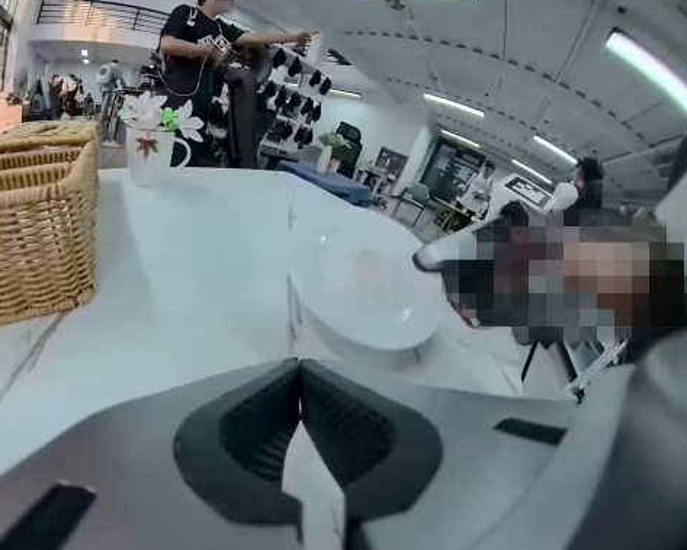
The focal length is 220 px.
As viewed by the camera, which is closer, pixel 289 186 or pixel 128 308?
pixel 128 308

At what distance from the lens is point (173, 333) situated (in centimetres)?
12.2

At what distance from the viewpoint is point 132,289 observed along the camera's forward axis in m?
0.125

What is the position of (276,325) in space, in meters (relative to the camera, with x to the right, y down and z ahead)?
(-0.053, 0.043, 0.172)

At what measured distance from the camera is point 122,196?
200 millimetres

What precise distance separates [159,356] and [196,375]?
2.8cm

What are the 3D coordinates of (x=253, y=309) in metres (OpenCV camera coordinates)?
(-0.075, 0.031, 0.174)

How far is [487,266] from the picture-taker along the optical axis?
19.3 cm

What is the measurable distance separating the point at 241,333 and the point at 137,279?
0.341ft

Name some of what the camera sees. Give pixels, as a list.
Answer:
- held plate (363,298)

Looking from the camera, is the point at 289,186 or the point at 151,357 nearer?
the point at 151,357

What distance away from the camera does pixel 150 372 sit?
96mm

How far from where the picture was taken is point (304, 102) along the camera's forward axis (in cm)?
253.8

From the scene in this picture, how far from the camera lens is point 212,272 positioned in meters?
0.184

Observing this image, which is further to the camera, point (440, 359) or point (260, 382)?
point (440, 359)

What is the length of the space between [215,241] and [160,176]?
0.195 m

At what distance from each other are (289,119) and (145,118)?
321.7 cm

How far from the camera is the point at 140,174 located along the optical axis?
22.4 centimetres
